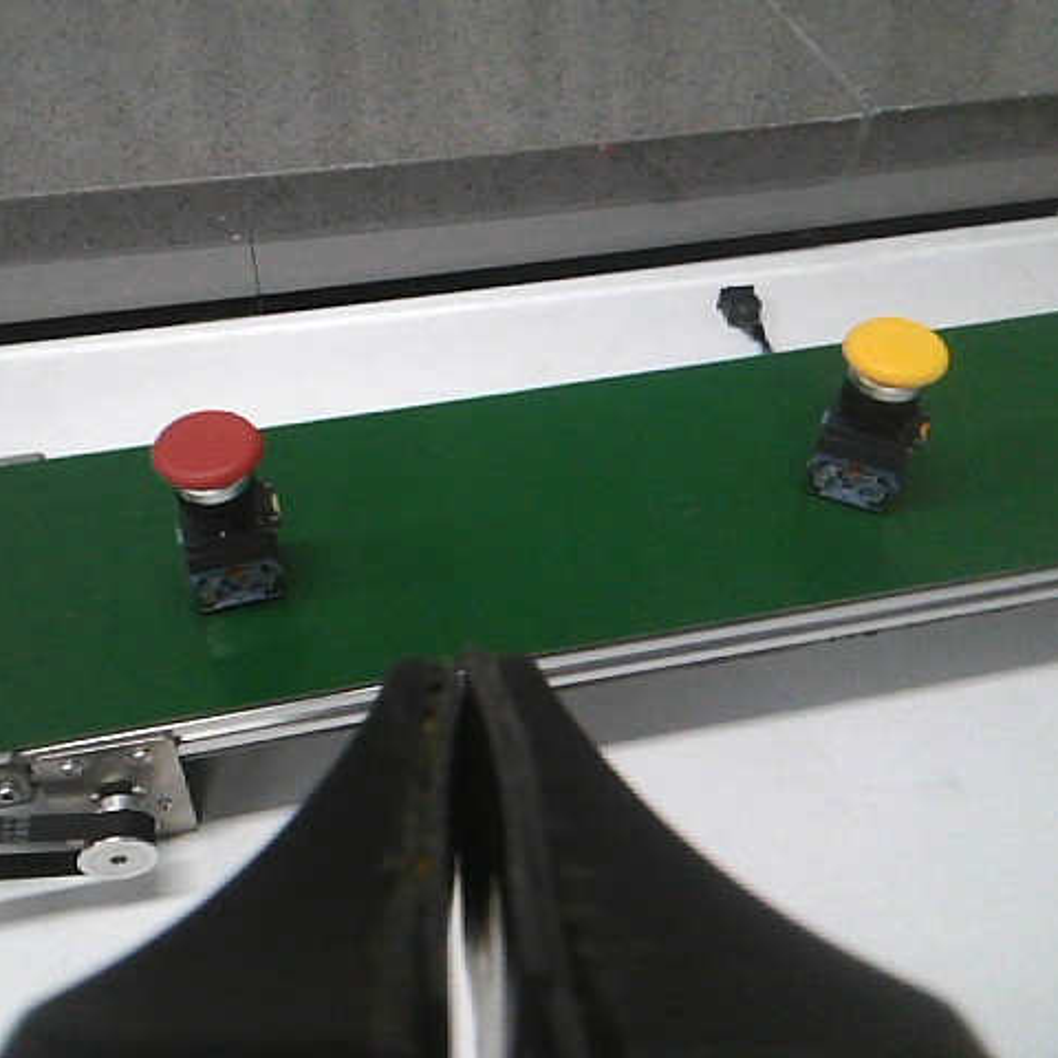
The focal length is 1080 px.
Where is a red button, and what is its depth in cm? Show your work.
Pixel: (206, 450)
Edge pixels: (153, 450), (263, 450)
Size in pixels = 263 − 153 = 110 px
Physical size ≈ 3.8 cm
Depth = focal length × physical size ÷ size in pixels = 1080 × 3.8 ÷ 110 = 37.3 cm
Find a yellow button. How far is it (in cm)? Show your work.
Pixel: (891, 351)
Edge pixels: (845, 353), (948, 353)
Size in pixels = 948 − 845 = 103 px
Physical size ≈ 3.7 cm
Depth = focal length × physical size ÷ size in pixels = 1080 × 3.7 ÷ 103 = 38.8 cm
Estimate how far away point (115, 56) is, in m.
0.70
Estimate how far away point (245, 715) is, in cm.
39.2
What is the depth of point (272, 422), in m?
0.60
